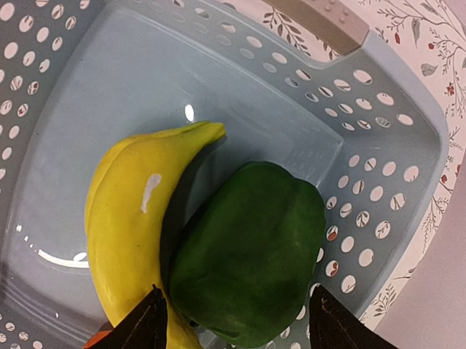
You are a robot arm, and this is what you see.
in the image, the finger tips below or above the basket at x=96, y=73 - Below
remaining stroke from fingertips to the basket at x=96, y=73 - 0.08 metres
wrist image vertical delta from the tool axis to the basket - Up 0.09 metres
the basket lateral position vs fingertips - Left 0.09 metres
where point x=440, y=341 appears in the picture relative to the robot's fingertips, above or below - Below
